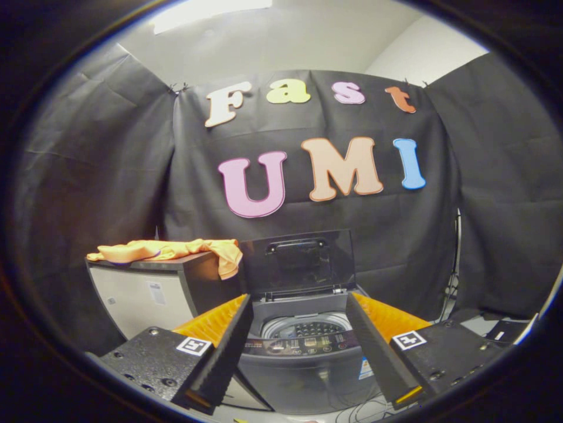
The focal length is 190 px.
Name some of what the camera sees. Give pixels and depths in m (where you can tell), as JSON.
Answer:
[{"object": "washing machine", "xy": [302, 352]}, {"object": "dark cabinet", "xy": [155, 294], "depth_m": 0.311}]

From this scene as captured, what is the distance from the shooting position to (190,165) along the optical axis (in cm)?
96.4

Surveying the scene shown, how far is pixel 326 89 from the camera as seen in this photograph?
944 millimetres

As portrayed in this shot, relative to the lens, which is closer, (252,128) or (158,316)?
(158,316)

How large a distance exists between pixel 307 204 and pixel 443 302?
1263 mm

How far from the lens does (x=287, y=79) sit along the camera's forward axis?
97.2 cm

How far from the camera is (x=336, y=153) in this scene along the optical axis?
0.886 metres

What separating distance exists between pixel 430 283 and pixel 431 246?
0.293 m

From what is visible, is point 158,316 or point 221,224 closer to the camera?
point 158,316

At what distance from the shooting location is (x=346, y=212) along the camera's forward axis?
879mm

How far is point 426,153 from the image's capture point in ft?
2.895

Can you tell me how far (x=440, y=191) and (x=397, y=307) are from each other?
2.767 ft

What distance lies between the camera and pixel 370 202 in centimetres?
87.6

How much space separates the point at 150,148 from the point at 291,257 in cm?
98.0

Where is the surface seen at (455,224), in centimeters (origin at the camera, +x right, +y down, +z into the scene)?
(109.7, 8.2, 84.9)

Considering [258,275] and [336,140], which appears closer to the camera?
[258,275]

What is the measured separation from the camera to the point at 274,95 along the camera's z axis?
0.972m

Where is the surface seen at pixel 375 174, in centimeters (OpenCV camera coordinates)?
(46.7, -22.2, 87.5)
